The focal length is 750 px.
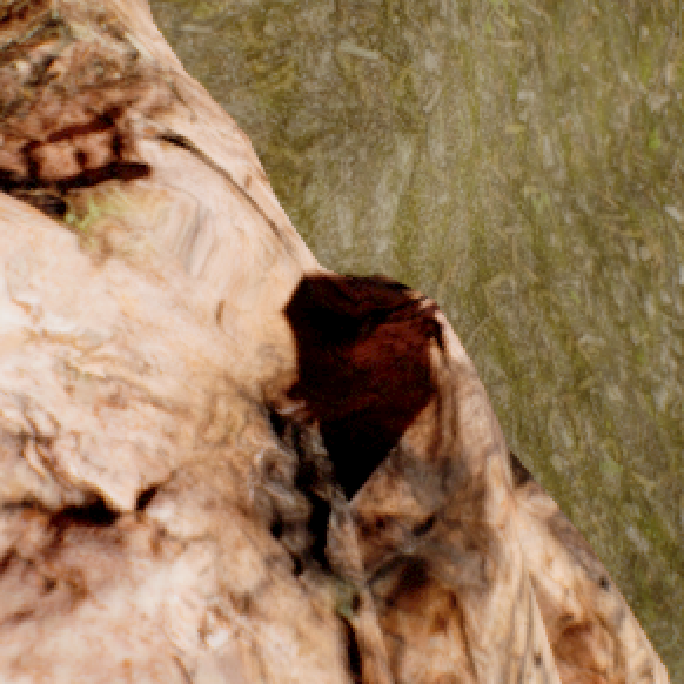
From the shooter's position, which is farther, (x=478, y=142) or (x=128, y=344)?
(x=478, y=142)

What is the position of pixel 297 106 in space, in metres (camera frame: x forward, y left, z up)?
(15.87, 0.94, 5.14)

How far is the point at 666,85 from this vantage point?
1170 inches

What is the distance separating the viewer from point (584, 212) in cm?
2422

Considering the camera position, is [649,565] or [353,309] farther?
[649,565]

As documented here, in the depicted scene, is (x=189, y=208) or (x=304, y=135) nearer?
(x=189, y=208)

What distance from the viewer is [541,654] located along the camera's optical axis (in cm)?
1334

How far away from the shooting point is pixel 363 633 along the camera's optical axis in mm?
10617

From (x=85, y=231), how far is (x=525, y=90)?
16244 millimetres

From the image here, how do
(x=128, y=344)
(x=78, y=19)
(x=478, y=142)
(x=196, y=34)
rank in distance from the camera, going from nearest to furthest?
(x=128, y=344) → (x=78, y=19) → (x=196, y=34) → (x=478, y=142)

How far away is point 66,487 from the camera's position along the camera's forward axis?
345 inches

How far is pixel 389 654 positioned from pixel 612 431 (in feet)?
40.6

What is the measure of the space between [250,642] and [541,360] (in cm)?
1284

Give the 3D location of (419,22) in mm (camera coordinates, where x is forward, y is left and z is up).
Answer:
(18493, -2040, 8357)

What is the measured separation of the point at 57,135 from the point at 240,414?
508 centimetres

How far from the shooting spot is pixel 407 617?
10.9 m

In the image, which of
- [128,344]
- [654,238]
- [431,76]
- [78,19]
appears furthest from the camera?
[654,238]

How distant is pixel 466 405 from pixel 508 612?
3231mm

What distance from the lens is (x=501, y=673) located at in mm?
11282

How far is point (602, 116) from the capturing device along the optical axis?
26.3m

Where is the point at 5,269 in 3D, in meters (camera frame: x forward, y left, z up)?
(9.31, 3.95, 0.93)

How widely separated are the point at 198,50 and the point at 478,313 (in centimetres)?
927

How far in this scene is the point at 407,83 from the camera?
17.7 metres
